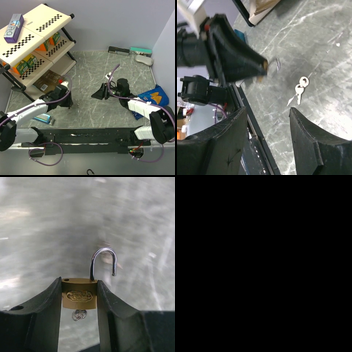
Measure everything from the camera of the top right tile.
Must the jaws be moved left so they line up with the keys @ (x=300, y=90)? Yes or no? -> No.
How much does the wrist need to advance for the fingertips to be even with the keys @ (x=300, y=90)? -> About 113 millimeters along the axis.
